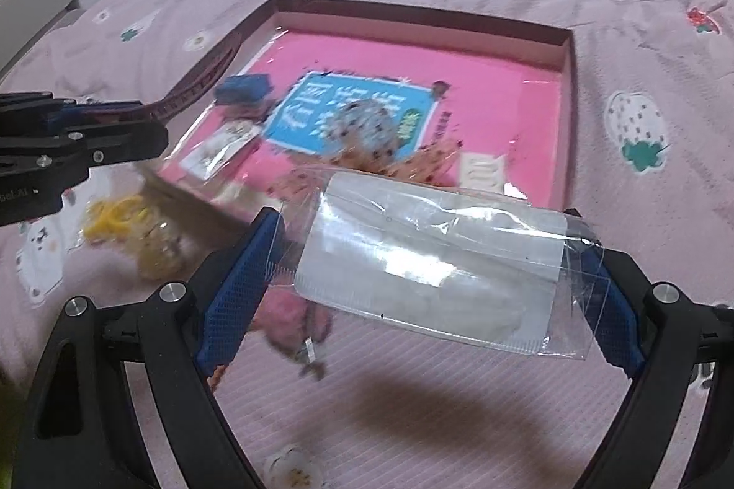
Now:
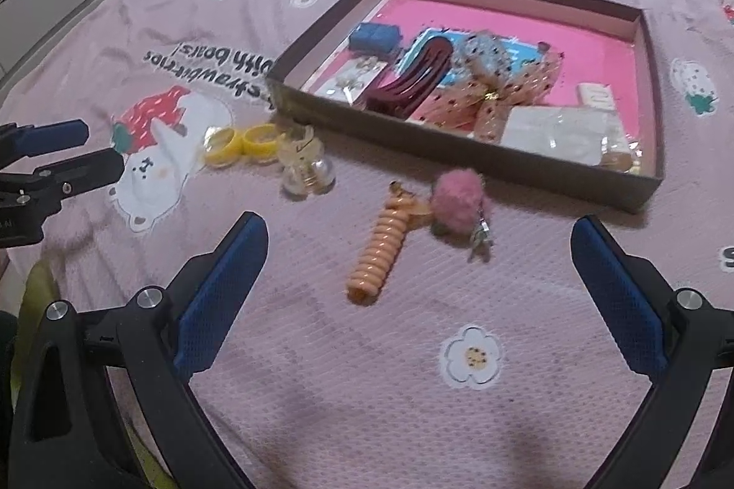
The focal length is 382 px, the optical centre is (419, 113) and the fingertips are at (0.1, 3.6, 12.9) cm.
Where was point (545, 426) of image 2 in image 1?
out of view
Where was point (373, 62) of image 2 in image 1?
[247, 126]
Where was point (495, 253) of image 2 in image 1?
[331, 369]
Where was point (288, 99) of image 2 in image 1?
[148, 173]
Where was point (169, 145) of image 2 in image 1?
[59, 215]
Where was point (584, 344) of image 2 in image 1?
[423, 485]
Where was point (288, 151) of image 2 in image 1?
[135, 237]
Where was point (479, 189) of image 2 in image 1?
[301, 304]
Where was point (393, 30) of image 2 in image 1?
[262, 80]
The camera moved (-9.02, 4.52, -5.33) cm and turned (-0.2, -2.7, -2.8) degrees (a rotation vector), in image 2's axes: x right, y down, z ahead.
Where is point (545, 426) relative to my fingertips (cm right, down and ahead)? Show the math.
In image 1: out of view, so can't triangulate
Depth by eye ≈ 13.1 cm
Right of the camera ≈ 6.2 cm
Down from the camera ≈ 15.3 cm
From the fingertips = (right, down, depth) - fingertips = (6.2, 15.3, 13.1) - (0.1, 3.6, 12.9) = (6.1, 11.7, 0.2) cm
Between the fingers? no
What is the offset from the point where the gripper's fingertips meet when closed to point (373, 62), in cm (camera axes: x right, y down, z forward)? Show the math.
In image 1: (247, 126)
Lens distortion: too large to triangulate
Depth by eye ≈ 33.5 cm
Right of the camera = (x - centre x) * depth / focal length = (373 - 419) * 33.5 / 382 = -4.0 cm
Down from the camera = (y - centre y) * depth / focal length = (62 - 113) * 33.5 / 382 = -4.5 cm
From the fingertips = (right, down, depth) - fingertips = (-4.0, -4.5, 33.5) - (0.1, 3.6, 12.9) = (-4.1, -8.1, 20.6) cm
Between the fingers? no
